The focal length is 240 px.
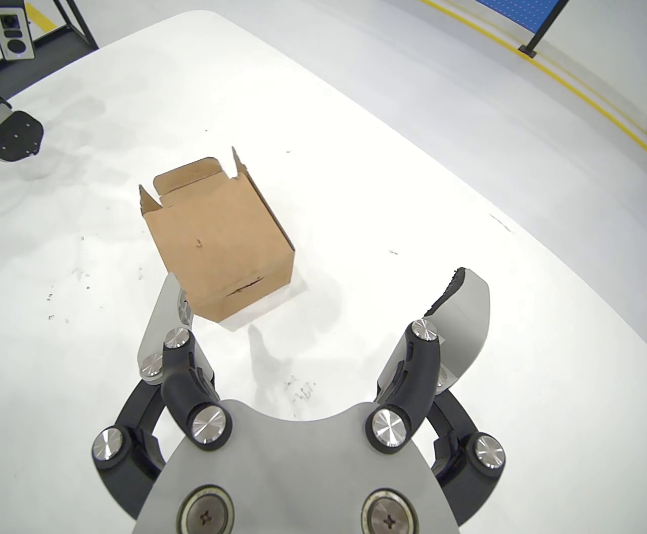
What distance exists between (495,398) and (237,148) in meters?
0.391

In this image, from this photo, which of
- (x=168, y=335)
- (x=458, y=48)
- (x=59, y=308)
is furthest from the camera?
(x=458, y=48)

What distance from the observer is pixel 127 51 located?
1.185ft

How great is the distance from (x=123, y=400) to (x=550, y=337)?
1.385 feet

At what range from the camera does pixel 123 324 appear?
225 millimetres

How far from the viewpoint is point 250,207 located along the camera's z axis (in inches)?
7.25

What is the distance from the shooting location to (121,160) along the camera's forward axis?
0.945 ft

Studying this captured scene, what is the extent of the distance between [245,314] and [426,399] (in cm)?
19.5

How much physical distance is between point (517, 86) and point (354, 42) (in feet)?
3.903

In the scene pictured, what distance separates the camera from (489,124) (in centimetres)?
136.0

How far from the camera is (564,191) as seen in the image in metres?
1.234

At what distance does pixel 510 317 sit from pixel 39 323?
1.545 ft

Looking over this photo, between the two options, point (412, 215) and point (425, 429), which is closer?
point (425, 429)

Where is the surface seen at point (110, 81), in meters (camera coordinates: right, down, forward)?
(-0.287, -0.268, 0.335)

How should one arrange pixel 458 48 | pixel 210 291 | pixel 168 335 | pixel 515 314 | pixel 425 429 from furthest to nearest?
pixel 458 48
pixel 515 314
pixel 425 429
pixel 210 291
pixel 168 335

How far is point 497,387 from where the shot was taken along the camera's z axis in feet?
0.731

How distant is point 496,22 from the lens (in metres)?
1.782

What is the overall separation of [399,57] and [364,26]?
1.314ft

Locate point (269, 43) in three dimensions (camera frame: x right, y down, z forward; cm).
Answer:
(-24.0, -140.3, 147.1)

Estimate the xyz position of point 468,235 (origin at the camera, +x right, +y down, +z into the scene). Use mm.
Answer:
(190, -33, 279)

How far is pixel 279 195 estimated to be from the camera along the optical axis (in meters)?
0.283

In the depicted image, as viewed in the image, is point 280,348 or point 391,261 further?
point 391,261

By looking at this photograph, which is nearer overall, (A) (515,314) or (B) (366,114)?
(A) (515,314)
